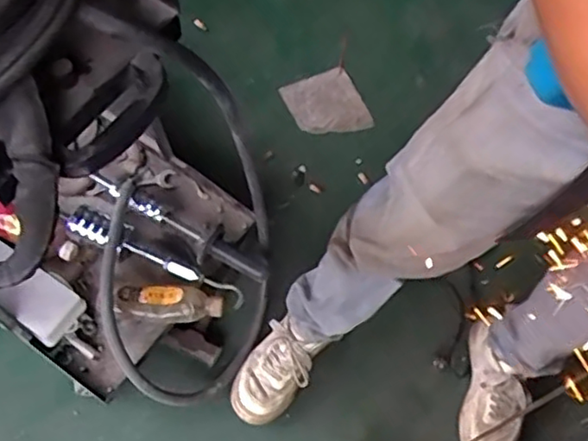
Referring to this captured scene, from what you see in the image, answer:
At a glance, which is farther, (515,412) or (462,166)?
(515,412)

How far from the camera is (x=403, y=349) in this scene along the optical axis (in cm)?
117.9

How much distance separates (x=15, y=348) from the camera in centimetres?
110.5

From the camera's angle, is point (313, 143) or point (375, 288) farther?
point (313, 143)

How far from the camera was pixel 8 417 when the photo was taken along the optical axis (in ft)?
3.591

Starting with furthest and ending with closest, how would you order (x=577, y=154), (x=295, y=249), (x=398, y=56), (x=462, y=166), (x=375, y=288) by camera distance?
1. (x=398, y=56)
2. (x=295, y=249)
3. (x=375, y=288)
4. (x=462, y=166)
5. (x=577, y=154)

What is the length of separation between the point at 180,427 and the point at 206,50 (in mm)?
805

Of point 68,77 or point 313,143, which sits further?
point 313,143

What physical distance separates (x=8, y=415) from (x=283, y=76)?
0.892 m

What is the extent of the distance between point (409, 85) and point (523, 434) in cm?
74.9

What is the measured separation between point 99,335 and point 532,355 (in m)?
0.693

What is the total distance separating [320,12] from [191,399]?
94.5cm

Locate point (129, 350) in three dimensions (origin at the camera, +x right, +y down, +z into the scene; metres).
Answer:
(-0.272, 0.216, 1.044)

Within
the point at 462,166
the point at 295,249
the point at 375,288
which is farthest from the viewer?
the point at 295,249

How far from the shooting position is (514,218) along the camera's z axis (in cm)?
63.1

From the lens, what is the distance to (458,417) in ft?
3.737

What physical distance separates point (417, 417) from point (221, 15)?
96.0cm

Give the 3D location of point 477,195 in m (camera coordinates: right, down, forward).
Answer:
(0.172, -0.023, 0.611)

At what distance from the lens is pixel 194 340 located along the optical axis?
44.46 inches

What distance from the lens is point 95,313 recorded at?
42.48 inches

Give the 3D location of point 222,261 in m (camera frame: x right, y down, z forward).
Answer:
(-0.123, 0.070, 1.095)

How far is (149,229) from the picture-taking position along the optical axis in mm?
1144

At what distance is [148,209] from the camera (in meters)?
1.105
